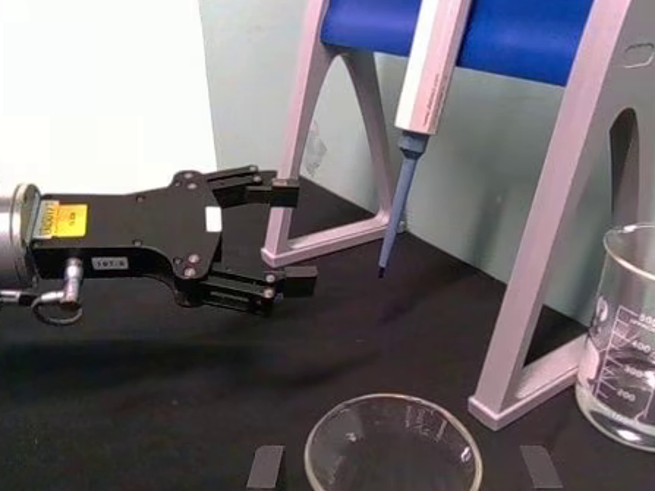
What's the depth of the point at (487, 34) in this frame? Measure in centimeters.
Roughly 36.0 centimeters from the viewpoint.

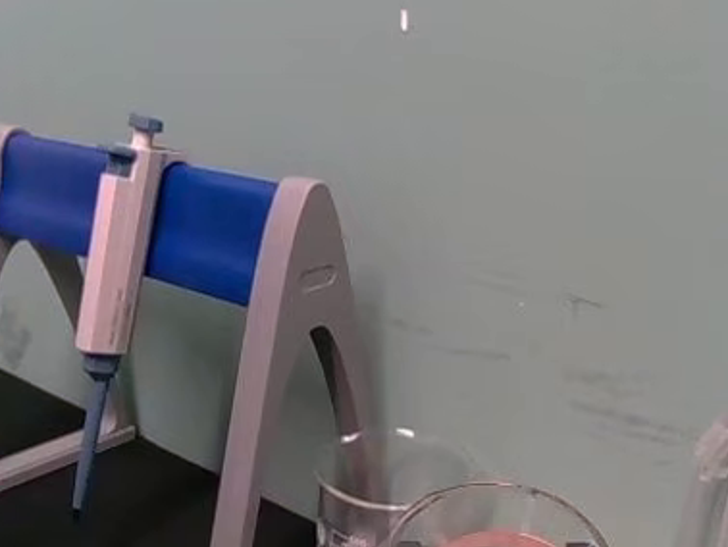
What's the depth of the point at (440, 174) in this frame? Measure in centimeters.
Roughly 45.4 centimeters from the viewpoint.

